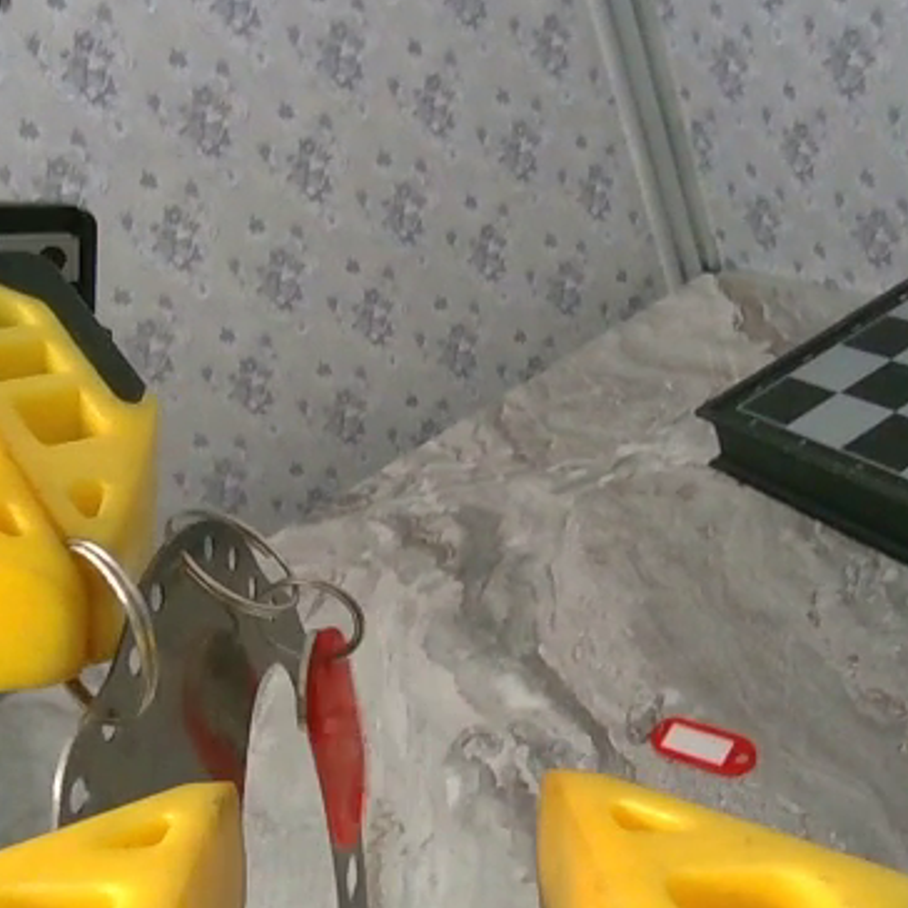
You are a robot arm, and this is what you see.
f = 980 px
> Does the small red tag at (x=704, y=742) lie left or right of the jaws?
Should be right.
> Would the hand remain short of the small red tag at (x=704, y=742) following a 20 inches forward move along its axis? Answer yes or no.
no
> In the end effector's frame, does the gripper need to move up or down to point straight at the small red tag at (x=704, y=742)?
Move down.
